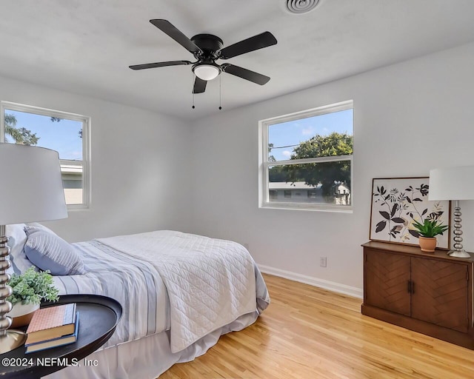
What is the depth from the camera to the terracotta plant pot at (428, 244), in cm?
229.9
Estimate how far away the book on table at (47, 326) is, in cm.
100.1
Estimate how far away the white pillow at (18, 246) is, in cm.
153.2
